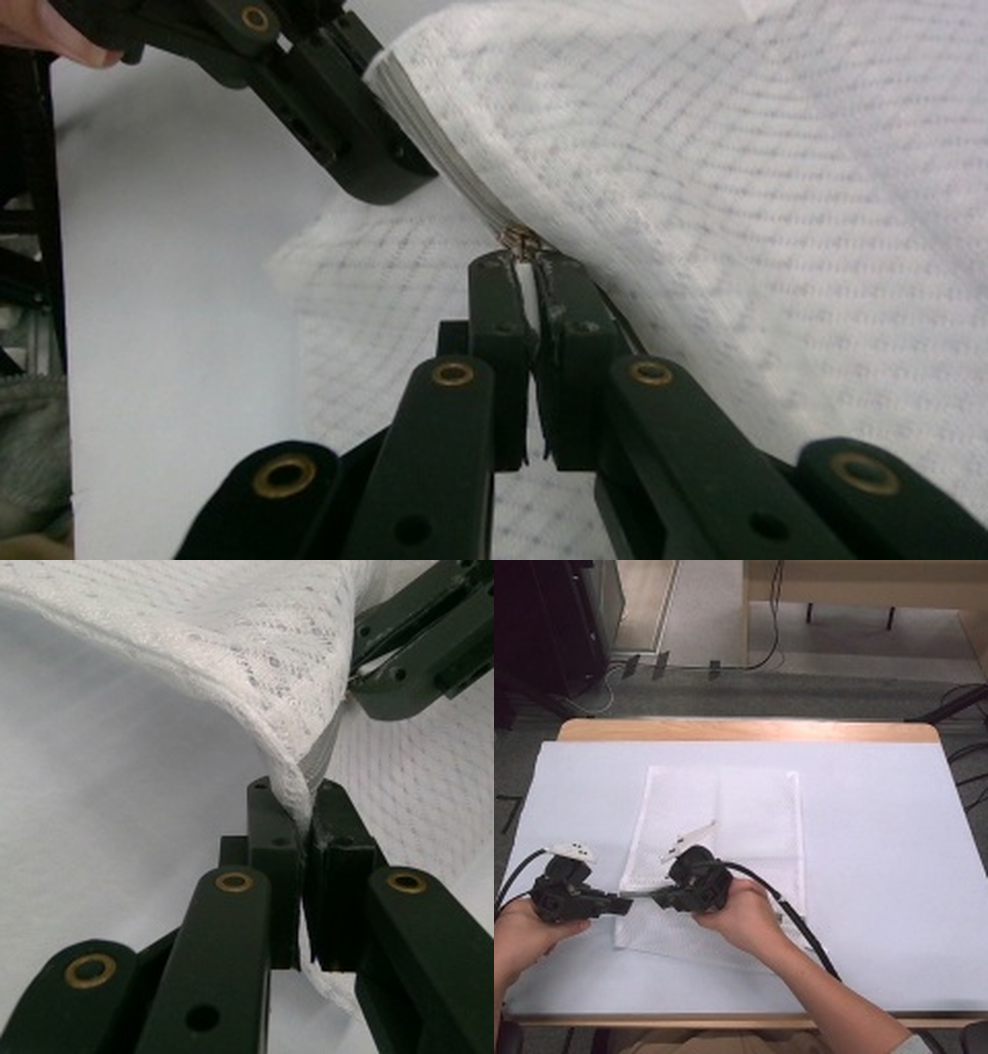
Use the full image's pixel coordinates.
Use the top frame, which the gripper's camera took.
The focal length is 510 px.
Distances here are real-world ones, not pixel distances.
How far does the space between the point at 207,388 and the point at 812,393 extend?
0.544ft

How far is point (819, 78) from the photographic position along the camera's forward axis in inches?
5.57

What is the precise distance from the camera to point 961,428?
0.332ft

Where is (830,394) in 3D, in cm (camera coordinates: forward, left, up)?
(11.0, -7.4, -2.5)

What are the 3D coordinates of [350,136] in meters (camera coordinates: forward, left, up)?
(0.116, 0.033, 0.033)

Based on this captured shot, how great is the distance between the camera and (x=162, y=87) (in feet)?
0.78

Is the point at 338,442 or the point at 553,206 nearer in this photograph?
the point at 553,206

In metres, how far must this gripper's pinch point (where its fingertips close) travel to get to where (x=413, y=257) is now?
0.04

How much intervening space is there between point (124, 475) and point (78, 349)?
0.06 metres

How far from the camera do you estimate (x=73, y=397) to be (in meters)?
0.17

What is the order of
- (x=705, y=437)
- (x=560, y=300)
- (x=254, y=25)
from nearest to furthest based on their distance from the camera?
(x=705, y=437), (x=560, y=300), (x=254, y=25)

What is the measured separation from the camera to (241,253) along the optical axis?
0.18 m

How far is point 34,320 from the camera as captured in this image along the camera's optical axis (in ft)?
3.75

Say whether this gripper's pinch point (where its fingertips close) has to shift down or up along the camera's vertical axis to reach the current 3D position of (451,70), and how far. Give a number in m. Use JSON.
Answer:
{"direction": "up", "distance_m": 0.044}

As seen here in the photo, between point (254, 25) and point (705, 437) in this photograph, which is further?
point (254, 25)

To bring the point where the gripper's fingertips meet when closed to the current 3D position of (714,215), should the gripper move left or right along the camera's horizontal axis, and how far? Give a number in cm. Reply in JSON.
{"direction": "right", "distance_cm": 4.0}

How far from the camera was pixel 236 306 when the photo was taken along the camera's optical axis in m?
0.17

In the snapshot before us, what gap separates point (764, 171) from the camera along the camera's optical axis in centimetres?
13.5

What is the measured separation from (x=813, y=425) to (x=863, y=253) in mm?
52

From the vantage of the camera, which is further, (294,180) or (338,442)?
(294,180)

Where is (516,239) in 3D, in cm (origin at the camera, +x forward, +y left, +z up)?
(10.1, -0.5, 0.8)

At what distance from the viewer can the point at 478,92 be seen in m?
0.09

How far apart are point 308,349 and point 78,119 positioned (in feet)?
0.64

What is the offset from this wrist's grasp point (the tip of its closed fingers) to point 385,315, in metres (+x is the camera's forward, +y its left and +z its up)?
(0.035, 0.040, -0.004)

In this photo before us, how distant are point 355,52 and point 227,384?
0.11 meters

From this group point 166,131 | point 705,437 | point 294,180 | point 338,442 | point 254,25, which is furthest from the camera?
point 166,131

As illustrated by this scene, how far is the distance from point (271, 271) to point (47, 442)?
24.0 centimetres
